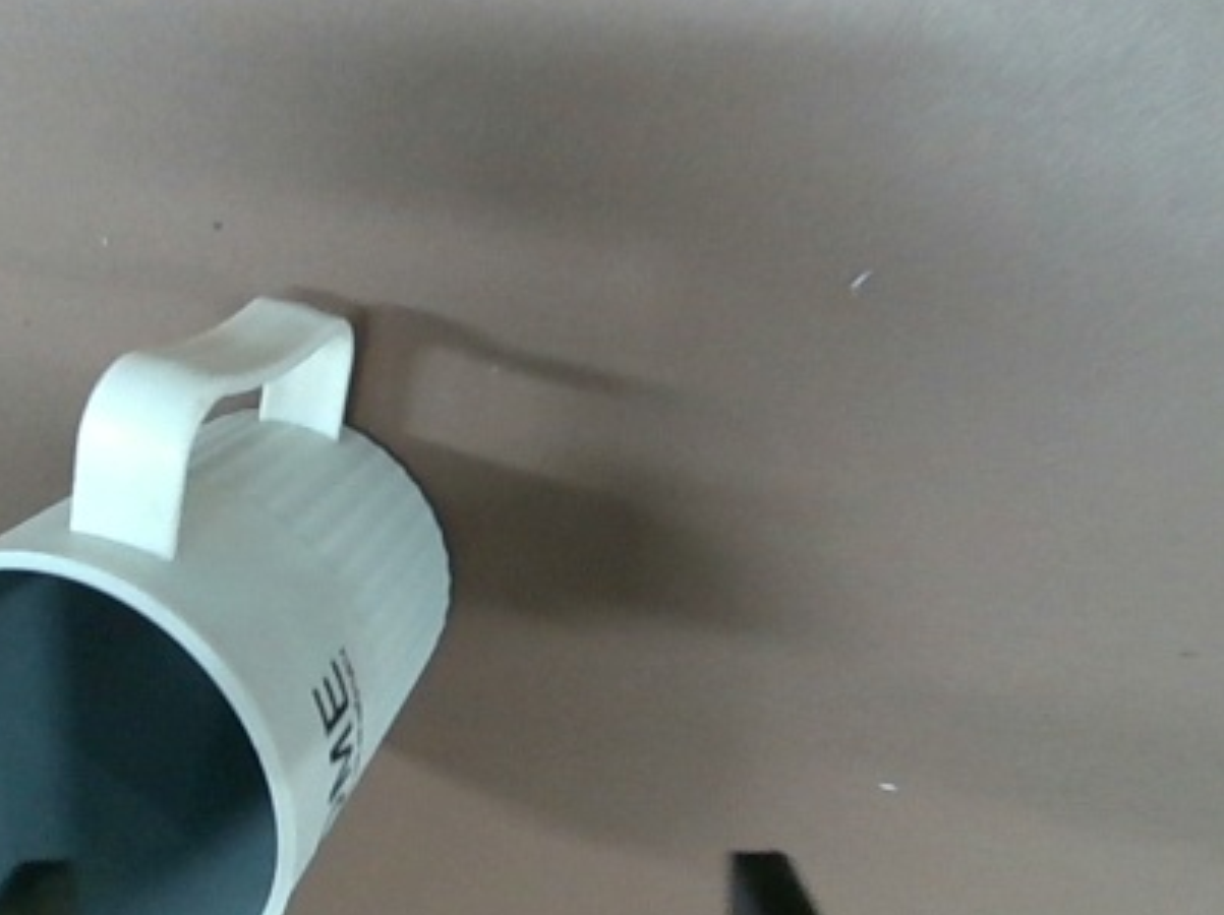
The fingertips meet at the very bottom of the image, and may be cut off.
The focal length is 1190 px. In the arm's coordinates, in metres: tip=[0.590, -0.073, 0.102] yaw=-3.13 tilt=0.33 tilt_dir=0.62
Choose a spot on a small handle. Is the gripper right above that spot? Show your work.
Small handle: pixel (285, 352)
Going straight down, the gripper lands at: (561, 584)
Offset right in the picture ≈ -0.048 m
Offset up in the picture ≈ 0.057 m
Picture right, in the arm's axes = (cos(yaw), sin(yaw)) = (cos(-3.13), sin(-3.13)) = (-1.000, -0.012)
Picture up, in the arm's axes = (-sin(yaw), cos(yaw)) = (0.012, -1.000)
Move = offset right · picture right + offset up · picture up = -0.048 · (-1.000, -0.012) + 0.057 · (0.012, -1.000) = (0.049, -0.056) m
Goal = tip + move = (0.590, -0.073) + (0.049, -0.056) = (0.639, -0.129) m
Length of the move = √(0.049² + (-0.056)²) = 0.074 m
Lined up (within 0.02 m)? 0.074 ≥ 0.02, so no
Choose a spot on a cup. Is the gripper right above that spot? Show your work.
Cup: pixel (184, 581)
Going straight down, the gripper lands at: (561, 584)
Offset right in the picture ≈ -0.044 m
Offset up in the picture ≈ 0.032 m
Picture right, in the arm's axes = (cos(yaw), sin(yaw)) = (cos(-3.13), sin(-3.13)) = (-1.000, -0.012)
Picture up, in the arm's axes = (-sin(yaw), cos(yaw)) = (0.012, -1.000)
Move = offset right · picture right + offset up · picture up = -0.044 · (-1.000, -0.012) + 0.032 · (0.012, -1.000) = (0.044, -0.031) m
Goal = tip + move = (0.590, -0.073) + (0.044, -0.031) = (0.634, -0.104) m
Length of the move = √(0.044² + (-0.031)²) = 0.054 m
Lined up (within 0.02 m)? 0.054 ≥ 0.02, so no
